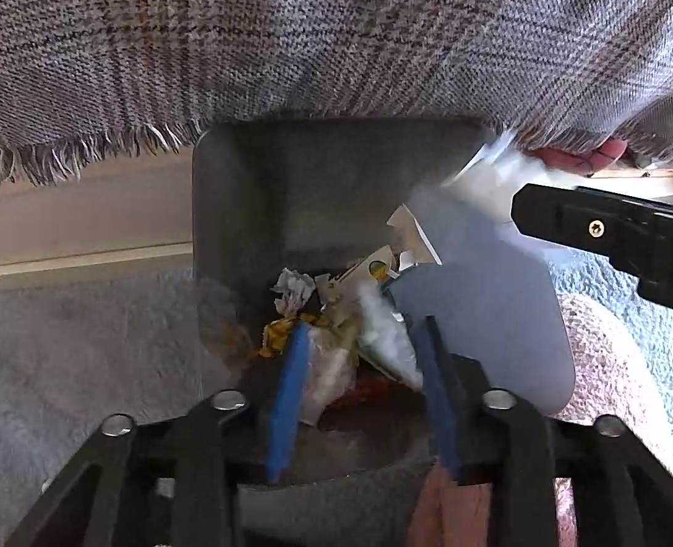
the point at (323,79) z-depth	6.5 inches.
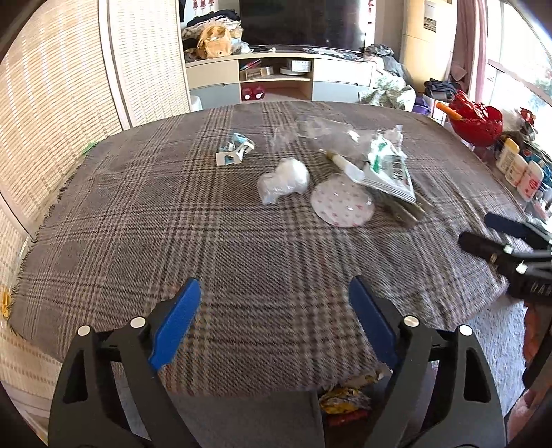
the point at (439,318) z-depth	5.0 inches.
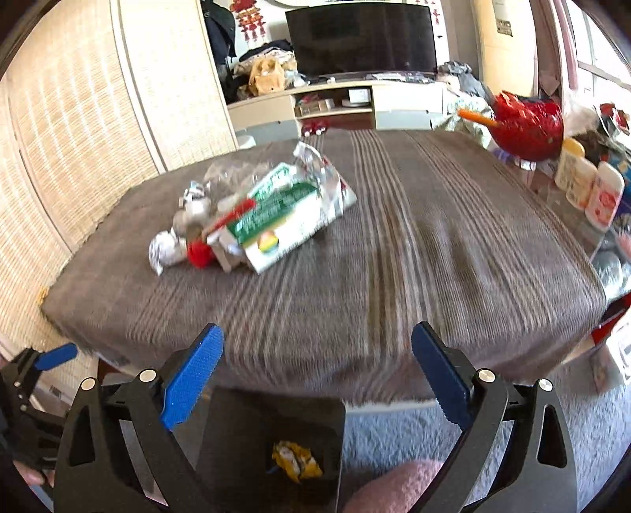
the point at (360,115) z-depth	54.4 inches.
